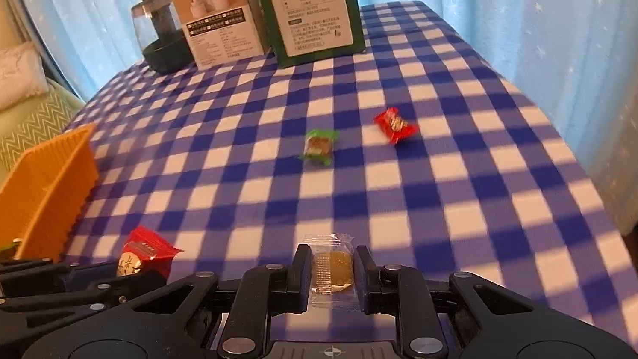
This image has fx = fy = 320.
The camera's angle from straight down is 45°.
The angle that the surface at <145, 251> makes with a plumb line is 58°.
